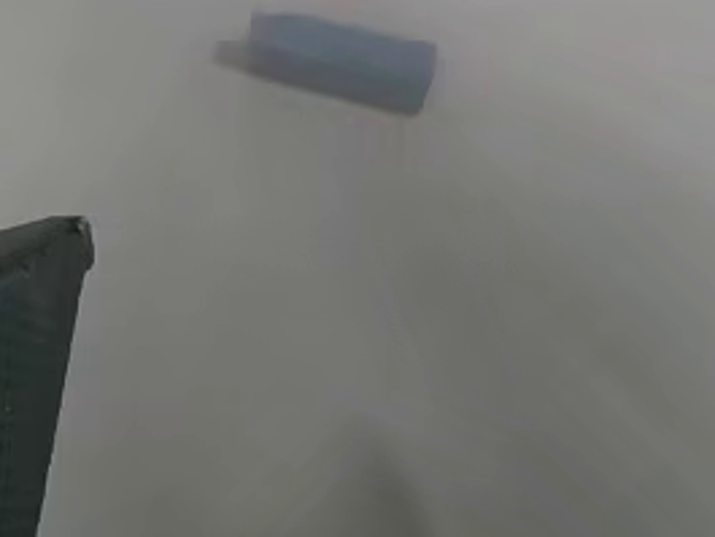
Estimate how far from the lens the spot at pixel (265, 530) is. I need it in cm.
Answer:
13.3 cm or so.
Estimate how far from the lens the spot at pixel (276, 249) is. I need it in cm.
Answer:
16.0 cm or so.
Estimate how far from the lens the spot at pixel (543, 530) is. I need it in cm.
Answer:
13.9 cm or so.
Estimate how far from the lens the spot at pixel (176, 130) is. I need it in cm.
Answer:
17.3 cm or so.
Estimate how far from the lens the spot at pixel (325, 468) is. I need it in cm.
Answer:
14.0 cm or so.
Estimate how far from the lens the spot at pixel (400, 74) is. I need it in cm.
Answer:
19.0 cm or so.
